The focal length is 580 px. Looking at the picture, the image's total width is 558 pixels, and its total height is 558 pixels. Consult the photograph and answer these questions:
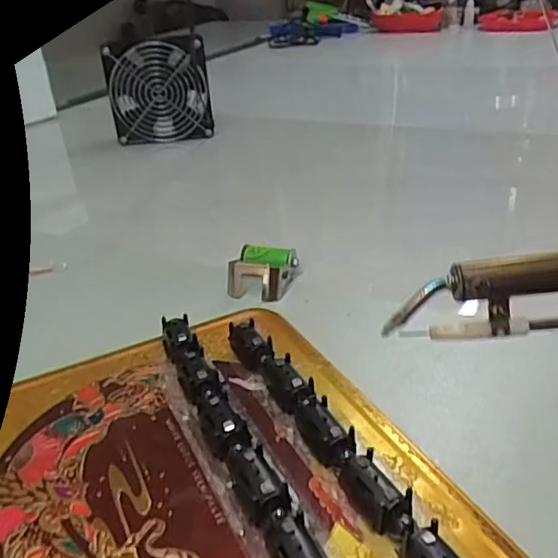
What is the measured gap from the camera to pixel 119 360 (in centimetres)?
31.3

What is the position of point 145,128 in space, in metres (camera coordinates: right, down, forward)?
(-0.167, -0.188, 0.725)

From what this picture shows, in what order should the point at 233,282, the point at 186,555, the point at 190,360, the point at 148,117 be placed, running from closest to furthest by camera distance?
the point at 186,555 → the point at 190,360 → the point at 233,282 → the point at 148,117

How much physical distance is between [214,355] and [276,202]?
54.3 centimetres

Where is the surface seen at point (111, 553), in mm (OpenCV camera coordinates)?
(-60, 98, 207)

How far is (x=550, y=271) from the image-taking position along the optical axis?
184 mm

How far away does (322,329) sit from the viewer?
368 mm

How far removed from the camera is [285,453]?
0.245 meters

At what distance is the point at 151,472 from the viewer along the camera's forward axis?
0.241m

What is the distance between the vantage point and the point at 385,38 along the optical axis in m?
1.453

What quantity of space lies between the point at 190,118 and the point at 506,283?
608 millimetres

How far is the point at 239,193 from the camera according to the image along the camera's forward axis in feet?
2.663

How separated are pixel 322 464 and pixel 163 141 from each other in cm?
58.5

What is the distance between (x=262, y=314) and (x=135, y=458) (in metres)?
0.122

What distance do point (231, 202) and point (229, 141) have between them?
9.8cm

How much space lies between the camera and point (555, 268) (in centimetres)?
18.4

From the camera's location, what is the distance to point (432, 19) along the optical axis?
1467 millimetres

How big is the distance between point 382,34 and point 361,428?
1.407 metres

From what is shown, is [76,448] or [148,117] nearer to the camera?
[76,448]

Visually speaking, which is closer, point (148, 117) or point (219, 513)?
point (219, 513)

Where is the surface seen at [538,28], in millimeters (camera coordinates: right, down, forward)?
(622, -602, 1392)

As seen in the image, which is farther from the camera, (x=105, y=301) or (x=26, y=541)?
(x=105, y=301)

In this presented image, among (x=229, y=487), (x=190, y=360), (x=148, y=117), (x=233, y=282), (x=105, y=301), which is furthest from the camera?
(x=148, y=117)
